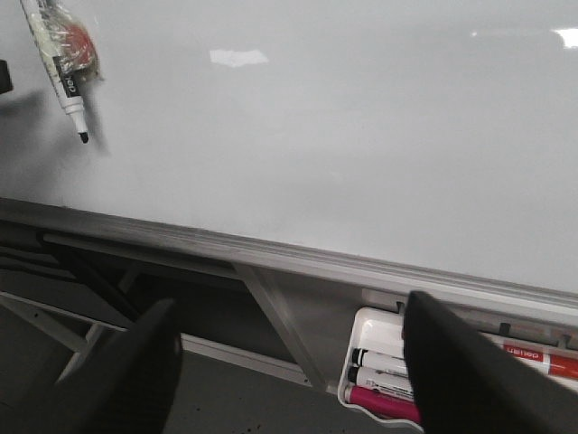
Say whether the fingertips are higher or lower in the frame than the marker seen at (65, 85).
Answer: The fingertips are lower in the frame.
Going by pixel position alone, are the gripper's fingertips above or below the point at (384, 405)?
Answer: In the camera image, the gripper's fingertips are above the point at (384, 405).
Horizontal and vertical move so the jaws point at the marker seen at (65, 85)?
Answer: In its own frame, the gripper should go toward the marker seen at (65, 85) by 0.158 m left and 0.041 m up.
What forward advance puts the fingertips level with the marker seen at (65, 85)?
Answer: The fingertips would draw level with the marker seen at (65, 85) after a forward move of 0.230 m.
